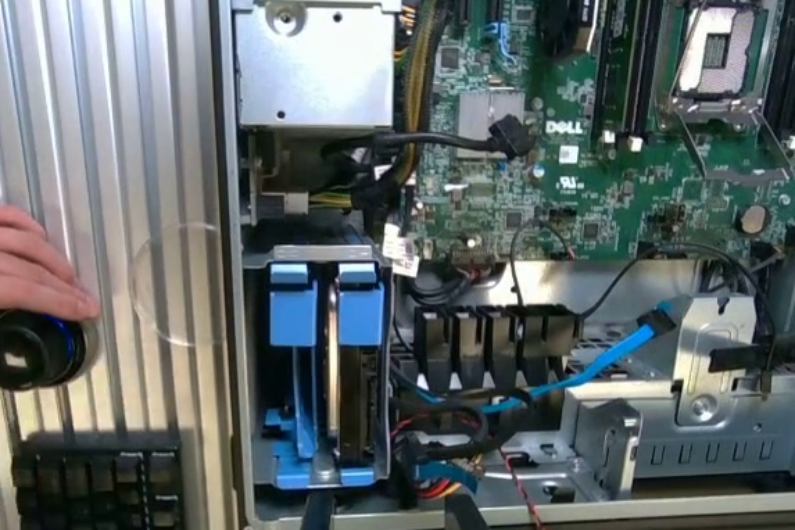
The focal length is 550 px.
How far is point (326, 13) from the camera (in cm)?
21.2
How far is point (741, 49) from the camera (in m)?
0.367
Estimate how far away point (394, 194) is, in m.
0.313
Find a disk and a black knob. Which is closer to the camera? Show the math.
Disk: pixel (351, 389), depth ~ 26.9 cm
Black knob: pixel (33, 350), depth ~ 35.8 cm
Comparison: 26.9 < 35.8
Closer to the camera: disk
